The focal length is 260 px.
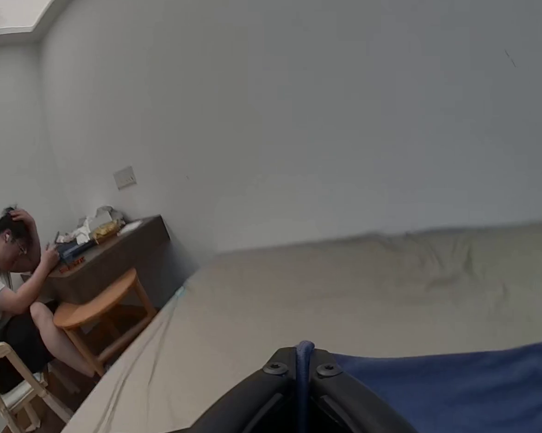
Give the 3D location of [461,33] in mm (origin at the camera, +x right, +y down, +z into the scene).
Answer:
(606, -642, 589)

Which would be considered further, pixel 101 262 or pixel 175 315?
pixel 101 262

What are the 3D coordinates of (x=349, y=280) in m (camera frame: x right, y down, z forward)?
(0.237, 0.194, 0.758)

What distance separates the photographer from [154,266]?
1504 millimetres

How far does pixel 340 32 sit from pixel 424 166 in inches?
21.96

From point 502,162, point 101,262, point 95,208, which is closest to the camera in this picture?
point 502,162

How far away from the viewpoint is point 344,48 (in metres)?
0.762

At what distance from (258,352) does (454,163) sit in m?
0.877

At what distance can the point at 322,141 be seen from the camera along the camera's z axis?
2.988 ft

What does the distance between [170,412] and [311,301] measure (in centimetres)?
47.7

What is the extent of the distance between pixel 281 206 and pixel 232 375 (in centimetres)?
68.1

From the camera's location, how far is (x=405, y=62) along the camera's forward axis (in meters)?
0.708

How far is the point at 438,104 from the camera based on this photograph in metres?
0.718

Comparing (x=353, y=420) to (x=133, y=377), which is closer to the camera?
(x=353, y=420)

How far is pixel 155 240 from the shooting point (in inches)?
50.06

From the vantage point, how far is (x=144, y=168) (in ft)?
4.078

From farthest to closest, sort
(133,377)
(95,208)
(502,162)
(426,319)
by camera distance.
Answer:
1. (95,208)
2. (502,162)
3. (133,377)
4. (426,319)

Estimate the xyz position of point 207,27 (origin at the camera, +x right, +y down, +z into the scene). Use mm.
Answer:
(-282, -764, 883)

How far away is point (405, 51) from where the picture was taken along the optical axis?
2.277ft

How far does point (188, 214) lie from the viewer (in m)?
1.248

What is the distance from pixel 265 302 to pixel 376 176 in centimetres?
58.0

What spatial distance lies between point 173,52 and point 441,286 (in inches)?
52.07

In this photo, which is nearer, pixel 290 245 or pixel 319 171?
pixel 319 171
